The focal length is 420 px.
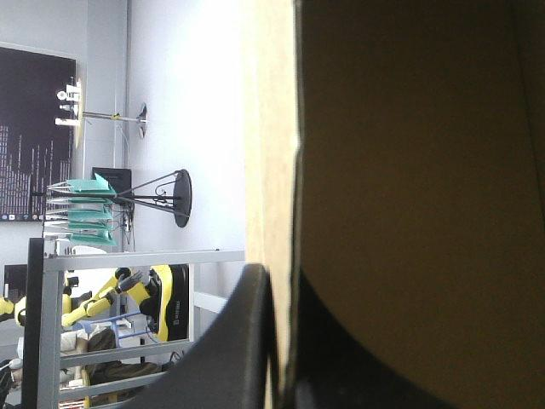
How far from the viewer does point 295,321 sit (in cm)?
8.1

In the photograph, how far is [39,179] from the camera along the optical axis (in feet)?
16.299

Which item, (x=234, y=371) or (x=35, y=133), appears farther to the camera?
(x=35, y=133)

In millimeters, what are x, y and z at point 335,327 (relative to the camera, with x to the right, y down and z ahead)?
(13, 28, 83)

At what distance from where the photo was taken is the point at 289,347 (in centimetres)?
7.6

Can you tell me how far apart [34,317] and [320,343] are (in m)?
1.901

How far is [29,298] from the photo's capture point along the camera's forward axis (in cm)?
165.1

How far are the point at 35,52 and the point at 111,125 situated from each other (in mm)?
1182

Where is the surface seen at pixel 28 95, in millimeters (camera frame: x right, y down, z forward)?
(-2807, -1036, 4971)

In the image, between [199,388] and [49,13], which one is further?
[49,13]

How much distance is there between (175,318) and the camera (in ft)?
12.254

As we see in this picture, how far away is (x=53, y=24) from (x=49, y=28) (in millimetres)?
70

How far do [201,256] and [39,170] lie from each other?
3.645 m

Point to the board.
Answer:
(409, 170)

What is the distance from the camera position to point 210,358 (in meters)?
0.073

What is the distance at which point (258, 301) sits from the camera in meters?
0.094

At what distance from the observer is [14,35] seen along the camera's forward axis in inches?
195.17
